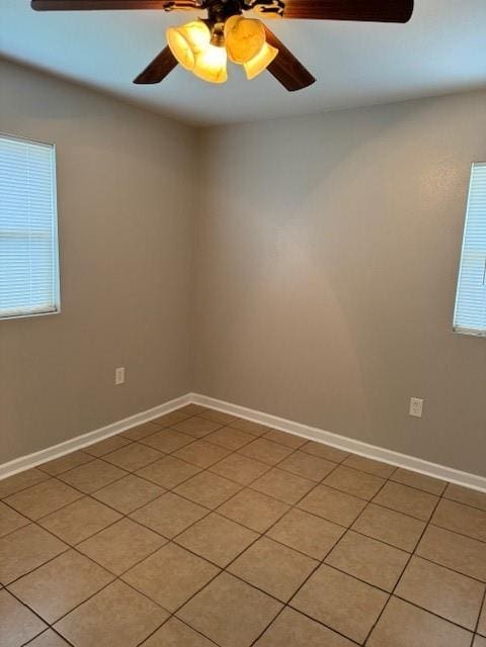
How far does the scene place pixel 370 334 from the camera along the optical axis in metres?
3.05

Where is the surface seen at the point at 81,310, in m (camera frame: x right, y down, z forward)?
(-1.06, -0.08, 2.99)

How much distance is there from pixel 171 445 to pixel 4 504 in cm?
111

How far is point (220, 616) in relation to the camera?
1.75 meters

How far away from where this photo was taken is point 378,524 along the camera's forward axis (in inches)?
93.5

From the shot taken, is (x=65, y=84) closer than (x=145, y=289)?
Yes

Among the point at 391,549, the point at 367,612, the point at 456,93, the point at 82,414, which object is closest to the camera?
the point at 367,612

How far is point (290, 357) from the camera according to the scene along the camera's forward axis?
342 centimetres

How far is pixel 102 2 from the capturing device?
1.35 metres

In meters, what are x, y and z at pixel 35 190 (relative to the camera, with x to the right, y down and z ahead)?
(-1.21, -0.78, 2.66)

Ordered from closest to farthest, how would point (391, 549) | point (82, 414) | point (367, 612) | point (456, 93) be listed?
point (367, 612) < point (391, 549) < point (456, 93) < point (82, 414)

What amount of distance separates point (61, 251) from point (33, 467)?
1348 mm

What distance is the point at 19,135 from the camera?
253 centimetres

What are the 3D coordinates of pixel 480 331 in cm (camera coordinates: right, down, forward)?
(139, 4, 267)

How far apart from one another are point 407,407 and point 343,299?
2.71ft

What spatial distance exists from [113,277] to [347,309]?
5.37 ft

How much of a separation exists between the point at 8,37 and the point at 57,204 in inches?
34.8

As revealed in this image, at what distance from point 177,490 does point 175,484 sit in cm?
7

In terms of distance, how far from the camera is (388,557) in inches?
83.5

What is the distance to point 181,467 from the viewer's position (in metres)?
2.88

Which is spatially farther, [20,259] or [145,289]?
[145,289]

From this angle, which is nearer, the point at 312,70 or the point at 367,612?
the point at 367,612

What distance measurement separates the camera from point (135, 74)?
8.27ft
